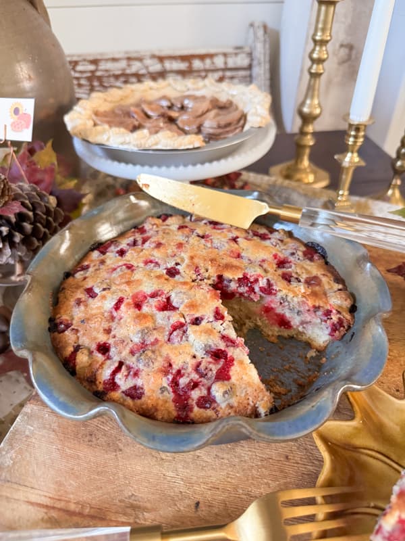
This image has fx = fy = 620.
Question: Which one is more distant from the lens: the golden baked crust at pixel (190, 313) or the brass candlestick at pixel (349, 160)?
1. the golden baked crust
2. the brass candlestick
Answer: 2

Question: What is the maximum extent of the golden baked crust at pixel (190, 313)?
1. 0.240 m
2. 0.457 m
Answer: 1

